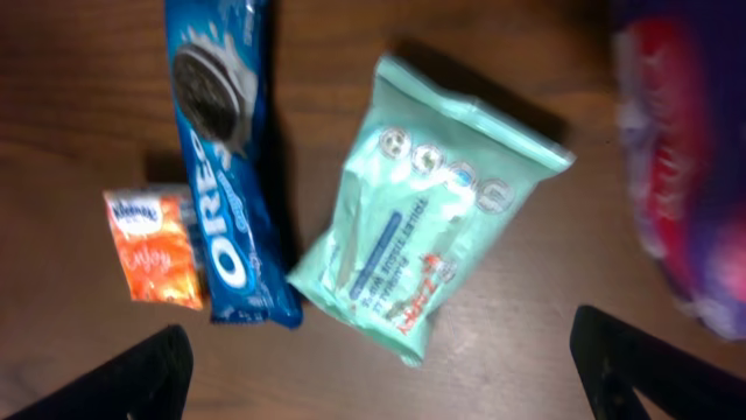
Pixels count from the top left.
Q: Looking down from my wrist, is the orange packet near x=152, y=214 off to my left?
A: yep
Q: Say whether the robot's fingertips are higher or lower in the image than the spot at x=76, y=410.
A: higher
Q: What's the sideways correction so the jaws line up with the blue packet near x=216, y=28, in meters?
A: 0.070 m to the left
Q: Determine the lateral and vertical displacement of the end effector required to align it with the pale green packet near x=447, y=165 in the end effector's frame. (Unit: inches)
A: 1.3 in to the right, then 0.9 in up
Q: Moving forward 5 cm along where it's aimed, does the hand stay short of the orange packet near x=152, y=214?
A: yep
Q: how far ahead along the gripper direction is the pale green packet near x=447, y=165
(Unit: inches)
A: 3.1 in
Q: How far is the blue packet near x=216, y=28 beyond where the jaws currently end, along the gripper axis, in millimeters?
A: 115 mm
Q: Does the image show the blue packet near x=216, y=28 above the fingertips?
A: yep
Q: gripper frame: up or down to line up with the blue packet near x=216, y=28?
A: up
